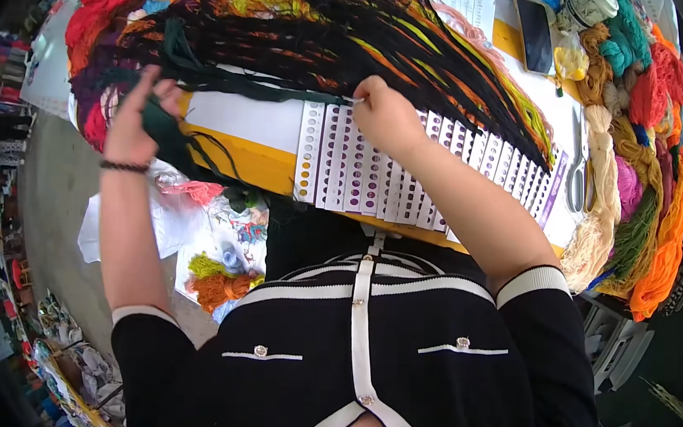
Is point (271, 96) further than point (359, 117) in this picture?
Yes

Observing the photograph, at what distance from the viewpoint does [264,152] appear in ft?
1.27

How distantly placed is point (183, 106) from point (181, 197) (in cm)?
63.7

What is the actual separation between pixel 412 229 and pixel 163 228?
861mm

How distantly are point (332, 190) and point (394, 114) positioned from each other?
15.1cm

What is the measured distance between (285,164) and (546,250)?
0.38 metres

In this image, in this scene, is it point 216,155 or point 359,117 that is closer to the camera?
point 359,117

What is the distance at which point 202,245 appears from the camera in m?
1.12

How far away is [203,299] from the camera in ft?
3.73

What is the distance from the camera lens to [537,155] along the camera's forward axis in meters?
0.34

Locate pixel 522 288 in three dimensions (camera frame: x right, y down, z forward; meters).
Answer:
(0.185, 0.080, 0.211)

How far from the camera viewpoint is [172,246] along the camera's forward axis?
853 millimetres

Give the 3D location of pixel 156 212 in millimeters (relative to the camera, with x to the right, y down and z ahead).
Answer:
(-658, 5, 747)

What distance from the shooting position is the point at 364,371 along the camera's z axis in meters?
0.19

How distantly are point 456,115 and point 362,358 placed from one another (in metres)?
0.35

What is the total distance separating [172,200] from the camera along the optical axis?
2.782 feet

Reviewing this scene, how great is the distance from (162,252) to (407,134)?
95.4 cm

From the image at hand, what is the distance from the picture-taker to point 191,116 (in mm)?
390

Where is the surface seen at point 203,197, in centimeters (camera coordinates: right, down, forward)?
(-56.9, -6.2, 95.9)

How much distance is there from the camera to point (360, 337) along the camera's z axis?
217 mm
